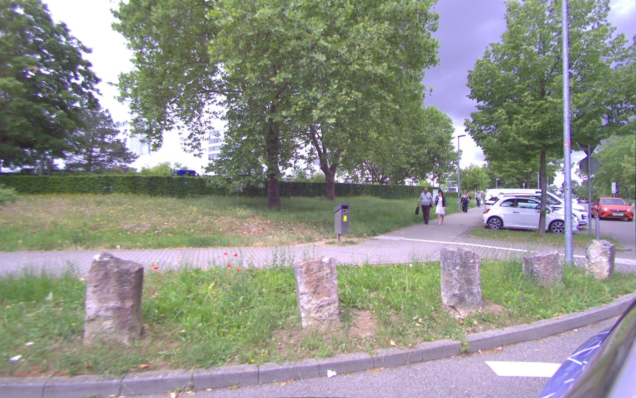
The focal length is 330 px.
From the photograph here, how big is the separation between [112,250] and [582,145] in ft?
49.2

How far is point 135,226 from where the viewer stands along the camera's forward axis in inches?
378

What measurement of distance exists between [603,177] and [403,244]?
85.1m

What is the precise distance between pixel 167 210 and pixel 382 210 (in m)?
10.6

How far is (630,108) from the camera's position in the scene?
9.74m

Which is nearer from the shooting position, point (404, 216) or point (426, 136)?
point (404, 216)

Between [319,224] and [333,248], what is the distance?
13.7 feet

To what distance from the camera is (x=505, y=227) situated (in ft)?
49.8

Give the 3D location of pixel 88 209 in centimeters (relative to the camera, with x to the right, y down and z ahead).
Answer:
(-837, 51, 1225)

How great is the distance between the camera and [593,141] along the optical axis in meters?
10.8

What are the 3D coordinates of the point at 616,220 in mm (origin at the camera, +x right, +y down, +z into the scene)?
(18141, 1437, 19711)

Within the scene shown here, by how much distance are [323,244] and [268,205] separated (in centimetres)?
1015

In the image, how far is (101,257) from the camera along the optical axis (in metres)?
6.57

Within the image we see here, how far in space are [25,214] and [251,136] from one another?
824 cm

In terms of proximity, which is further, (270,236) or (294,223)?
(294,223)

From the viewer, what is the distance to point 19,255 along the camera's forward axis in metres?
6.61

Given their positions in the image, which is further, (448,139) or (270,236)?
(448,139)

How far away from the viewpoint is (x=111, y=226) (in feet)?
30.5

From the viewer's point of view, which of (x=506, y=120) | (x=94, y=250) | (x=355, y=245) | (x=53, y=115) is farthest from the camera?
(x=53, y=115)

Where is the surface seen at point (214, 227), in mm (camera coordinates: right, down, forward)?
(-3186, 1003, 10580)

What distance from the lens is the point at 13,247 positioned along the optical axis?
7251 millimetres

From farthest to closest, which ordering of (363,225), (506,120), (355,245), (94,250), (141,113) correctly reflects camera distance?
(141,113) → (363,225) → (506,120) → (355,245) → (94,250)

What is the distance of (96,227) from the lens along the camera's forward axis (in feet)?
30.1
